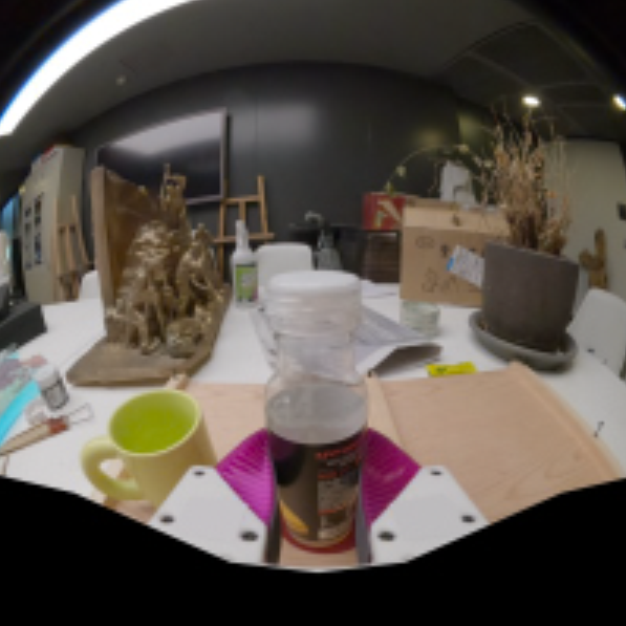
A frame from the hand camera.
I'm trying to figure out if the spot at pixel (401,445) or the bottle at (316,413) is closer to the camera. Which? The bottle at (316,413)
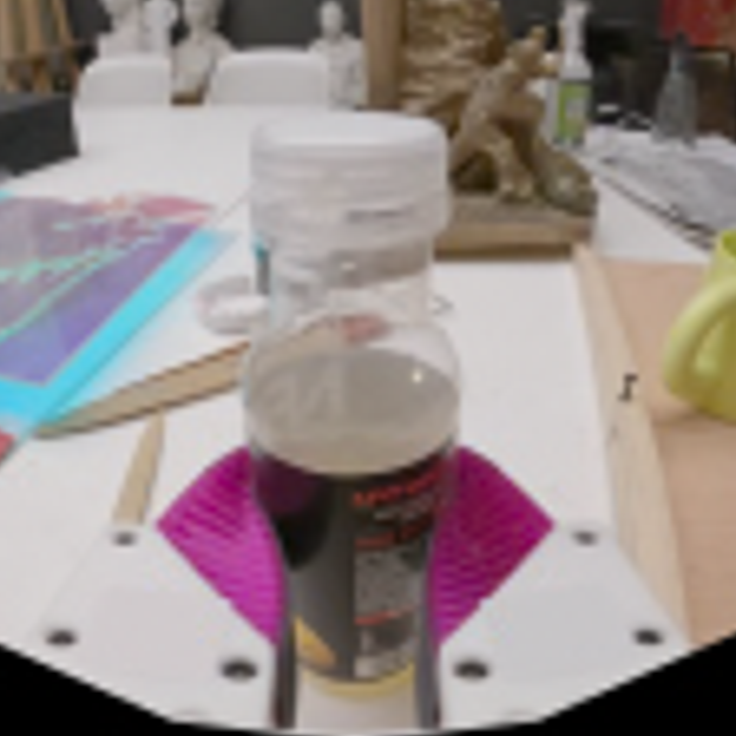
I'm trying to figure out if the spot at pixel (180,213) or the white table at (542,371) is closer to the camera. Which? The white table at (542,371)
